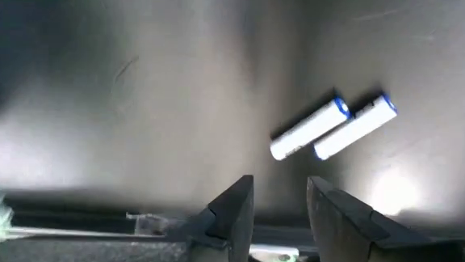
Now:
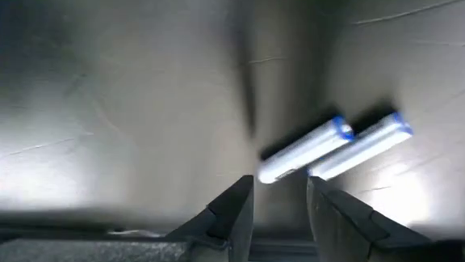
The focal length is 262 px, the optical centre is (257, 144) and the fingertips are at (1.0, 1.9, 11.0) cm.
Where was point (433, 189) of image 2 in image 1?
[421, 172]
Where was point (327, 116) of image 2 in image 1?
[329, 97]
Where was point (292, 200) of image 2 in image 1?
[297, 181]
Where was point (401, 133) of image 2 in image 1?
[390, 110]
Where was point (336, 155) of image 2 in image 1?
[336, 133]
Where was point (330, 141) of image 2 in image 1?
[331, 118]
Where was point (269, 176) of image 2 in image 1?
[279, 153]
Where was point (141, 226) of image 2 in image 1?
[156, 209]
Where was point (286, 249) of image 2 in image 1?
[289, 234]
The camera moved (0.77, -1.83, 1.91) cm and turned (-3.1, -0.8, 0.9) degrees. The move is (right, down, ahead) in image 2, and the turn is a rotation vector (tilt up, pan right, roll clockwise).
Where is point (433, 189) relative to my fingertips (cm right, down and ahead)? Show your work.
Same point in image 1: (421, 172)
Lens distortion: small
Without the rotation = (421, 172) rotated by (3.1, 0.8, -0.9) degrees = (426, 155)
Parallax in y = 155 - 189 = -34 px
Pixels from centre = 155 - 144 = 11 px
Depth = (focal length * move down - pixels from centre * move ahead) / parallax = (262 * (-1.83) - 11 * 1.91) / (-34) = (-479.46 - 21.01) / (-34) = -500.47 / (-34) = 14.7 cm
Right of the camera = (x - centre x) * depth / focal length = (433 - 257) * 14.7 / 262 = 9.9 cm
Down from the camera = (y - centre y) * depth / focal length = (189 - 144) * 14.7 / 262 = 2.5 cm
From the fingertips = (right, down, depth) - fingertips = (9.9, 2.5, 14.7) - (1.0, 1.9, 11.0) = (8.9, 0.6, 3.7) cm
If I closed now, would that point be between the fingertips? no
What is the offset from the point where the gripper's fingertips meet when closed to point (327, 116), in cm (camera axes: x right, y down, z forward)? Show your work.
Same point in image 1: (329, 97)
Lens distortion: small
Without the rotation = (329, 97) rotated by (3.1, 0.8, -0.9) degrees = (333, 81)
Parallax in y = 81 - 116 = -35 px
Pixels from centre = 81 - 144 = -63 px
Depth = (focal length * move down - pixels from centre * move ahead) / parallax = (262 * (-1.83) - (-63) * 1.91) / (-35) = (-479.46 - (-120.33)) / (-35) = -359.13 / (-35) = 10.3 cm
Right of the camera = (x - centre x) * depth / focal length = (327 - 257) * 10.3 / 262 = 2.8 cm
Down from the camera = (y - centre y) * depth / focal length = (116 - 144) * 10.3 / 262 = -1.1 cm
From the fingertips = (right, down, depth) - fingertips = (2.8, -1.1, 10.3) - (1.0, 1.9, 11.0) = (1.8, -3.0, -0.7) cm
If I closed now, would that point be between the fingertips? no
